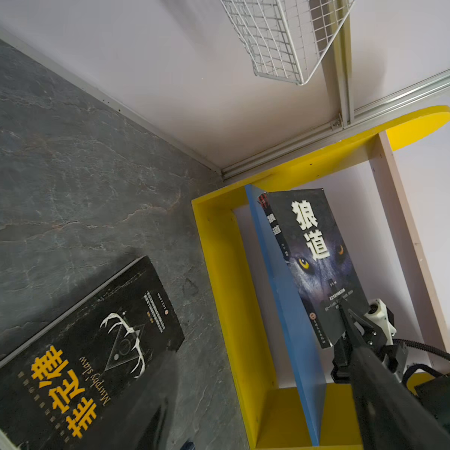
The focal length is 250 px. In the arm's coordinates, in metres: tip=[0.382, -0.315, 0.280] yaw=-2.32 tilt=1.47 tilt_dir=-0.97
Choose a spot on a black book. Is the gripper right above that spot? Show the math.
Black book: at (41, 400)
Where the gripper would land: left of the picture
Error right in the picture ≈ 0.059 m
Error up in the picture ≈ 0.037 m
Picture right, in the arm's axes = (cos(yaw), sin(yaw)) = (cos(-2.32), sin(-2.32)) = (-0.681, -0.732)
Picture up, in the arm's axes = (-sin(yaw), cos(yaw)) = (0.732, -0.681)
Move = error right * picture right + error up * picture up = 0.059 * (-0.681, -0.732) + 0.037 * (0.732, -0.681) = (-0.013, -0.068) m
Target = tip + move = (0.382, -0.315) + (-0.013, -0.068) = (0.369, -0.383) m
Distance to move = sqrt((-0.013)^2 + (-0.068)^2) = 0.069 m
Lined up (within 0.02 m)? 0.069 >= 0.02, so no
